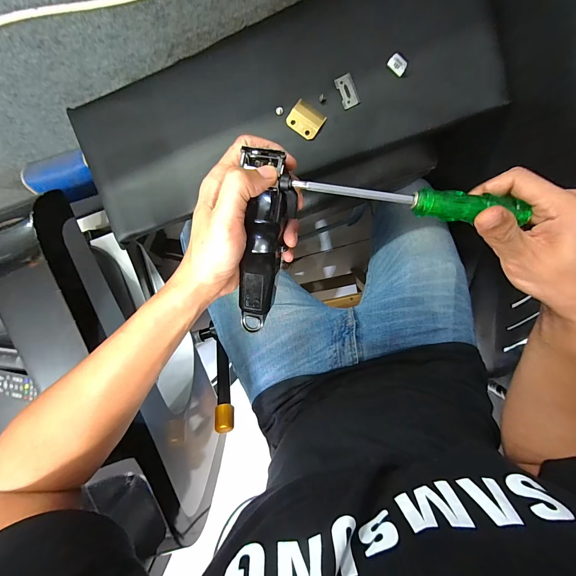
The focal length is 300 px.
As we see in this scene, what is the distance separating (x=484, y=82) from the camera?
38.4cm

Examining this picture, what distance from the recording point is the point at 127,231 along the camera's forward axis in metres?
0.47

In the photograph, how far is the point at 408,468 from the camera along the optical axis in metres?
0.27

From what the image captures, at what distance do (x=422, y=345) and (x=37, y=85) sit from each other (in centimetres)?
78.9

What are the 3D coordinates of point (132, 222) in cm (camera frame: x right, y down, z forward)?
(-24.2, -10.2, 46.4)

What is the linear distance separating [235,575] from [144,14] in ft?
2.16

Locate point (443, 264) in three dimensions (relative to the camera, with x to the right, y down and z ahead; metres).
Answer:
(0.271, -0.041, 0.518)

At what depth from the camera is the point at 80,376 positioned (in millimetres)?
260

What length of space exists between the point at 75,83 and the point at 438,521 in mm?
788

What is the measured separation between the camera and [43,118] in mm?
604

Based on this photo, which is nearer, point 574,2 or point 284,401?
point 574,2

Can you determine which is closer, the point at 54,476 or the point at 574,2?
the point at 54,476

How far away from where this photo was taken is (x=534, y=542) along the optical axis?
0.629 feet

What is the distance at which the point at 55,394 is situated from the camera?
0.26 meters

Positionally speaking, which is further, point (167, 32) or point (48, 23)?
point (167, 32)

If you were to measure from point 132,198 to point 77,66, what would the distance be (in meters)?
0.26

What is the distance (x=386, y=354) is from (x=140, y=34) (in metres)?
0.63

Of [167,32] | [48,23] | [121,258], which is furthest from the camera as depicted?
[121,258]

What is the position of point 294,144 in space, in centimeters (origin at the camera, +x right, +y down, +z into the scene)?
(0.9, -20.2, 41.9)

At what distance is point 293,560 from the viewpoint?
0.21m

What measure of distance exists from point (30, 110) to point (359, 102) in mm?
621

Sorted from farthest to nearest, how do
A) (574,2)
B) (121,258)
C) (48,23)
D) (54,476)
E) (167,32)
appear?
(121,258)
(167,32)
(48,23)
(574,2)
(54,476)

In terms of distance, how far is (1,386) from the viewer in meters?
0.52
